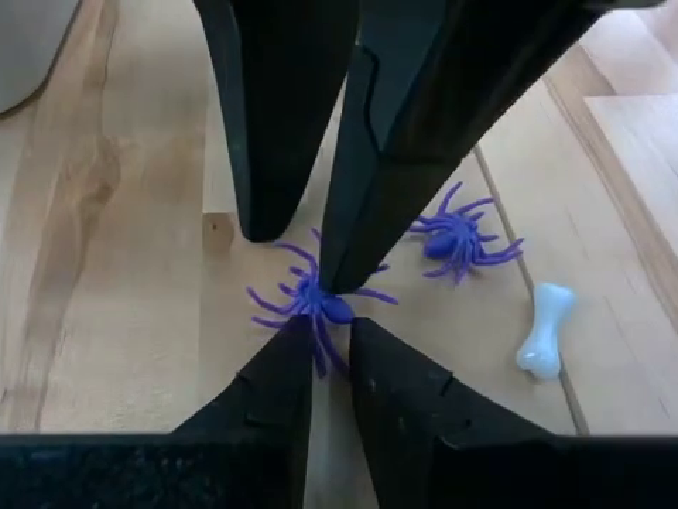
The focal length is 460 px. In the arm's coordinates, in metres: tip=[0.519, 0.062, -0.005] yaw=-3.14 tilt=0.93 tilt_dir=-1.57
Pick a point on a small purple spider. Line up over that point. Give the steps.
Small purple spider: at (311, 300)
Spot straight below the gripper: (331, 341)
Offset right in the image ~ -0.004 m
Offset up in the image ~ 0.011 m
Image right, in the arm's axes = (cos(yaw), sin(yaw)) = (cos(-3.14), sin(-3.14)) = (-1.000, -0.002)
Image up, in the arm's axes = (-sin(yaw), cos(yaw)) = (0.002, -1.000)
Move = offset right * image right + offset up * image up = -0.004 * (-1.000, -0.002) + 0.011 * (0.002, -1.000) = (0.004, -0.011) m
Target = tip + move = (0.519, 0.062) + (0.004, -0.011) = (0.523, 0.051) m
Distance to move = sqrt(0.004**2 + (-0.011)**2) = 0.012 m
Lined up before the move (within 0.02 m)? 0.012 < 0.02, so yes
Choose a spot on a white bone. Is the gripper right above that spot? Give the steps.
White bone: at (545, 328)
Spot straight below the gripper: (331, 341)
Offset right in the image ~ 0.052 m
Offset up in the image ~ 0.003 m
Image right, in the arm's axes = (cos(yaw), sin(yaw)) = (cos(-3.14), sin(-3.14)) = (-1.000, -0.002)
Image up, in the arm's axes = (-sin(yaw), cos(yaw)) = (0.002, -1.000)
Move = offset right * image right + offset up * image up = 0.052 * (-1.000, -0.002) + 0.003 * (0.002, -1.000) = (-0.052, -0.003) m
Target = tip + move = (0.519, 0.062) + (-0.052, -0.003) = (0.467, 0.059) m
Distance to move = sqrt((-0.052)**2 + (-0.003)**2) = 0.052 m
Lined up (within 0.02 m)? 0.052 >= 0.02, so no
